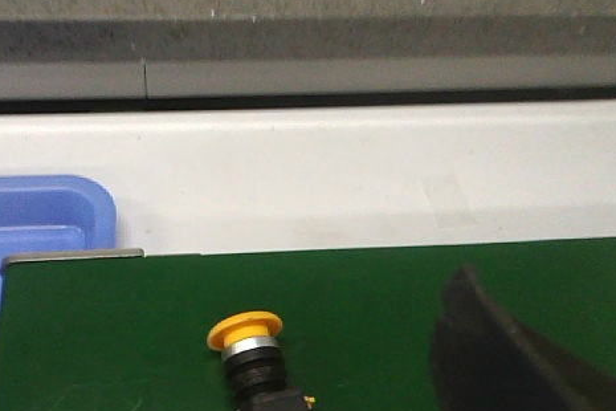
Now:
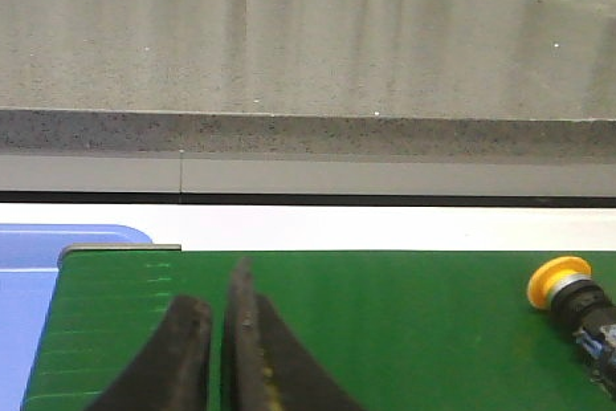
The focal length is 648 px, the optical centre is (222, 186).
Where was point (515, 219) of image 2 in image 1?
[531, 124]
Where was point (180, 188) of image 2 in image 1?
[144, 95]
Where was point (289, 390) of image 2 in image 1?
on the gripper
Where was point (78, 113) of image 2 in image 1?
[9, 22]
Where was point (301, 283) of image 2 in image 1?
[280, 303]
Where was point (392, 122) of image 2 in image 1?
[402, 22]
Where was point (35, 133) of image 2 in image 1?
out of view
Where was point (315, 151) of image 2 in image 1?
[306, 55]
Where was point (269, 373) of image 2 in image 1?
on the gripper
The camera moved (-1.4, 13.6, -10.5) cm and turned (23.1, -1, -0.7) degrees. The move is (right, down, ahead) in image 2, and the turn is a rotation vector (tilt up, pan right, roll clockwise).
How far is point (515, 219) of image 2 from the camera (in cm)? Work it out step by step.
Same point in image 1: (531, 124)
Lens distortion: small
With the camera's turn undone = (531, 124) rotated by (-23.1, 1, 0.7) degrees = (559, 397)
Parallax in y = 397 - 219 = 178 px
Pixels from centre = 397 - 186 = 211 px
Depth = (focal length * move down - pixels from centre * move ahead) / parallax = (648 * 13.6 - 211 * (-10.5)) / 178 = (8812.8 - (-2215.5)) / 178 = 11028.3 / 178 = 62.0 cm
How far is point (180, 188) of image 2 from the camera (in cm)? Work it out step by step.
Same point in image 1: (144, 95)
Lens distortion: small
With the camera's turn undone = (144, 95) rotated by (-23.1, 1, 0.7) degrees = (153, 360)
Parallax in y = 360 - 188 = 172 px
Pixels from centre = 360 - 186 = 174 px
Depth = (focal length * move down - pixels from centre * move ahead) / parallax = (648 * 13.6 - 174 * (-10.5)) / 172 = (8812.8 - (-1827)) / 172 = 10639.8 / 172 = 61.9 cm
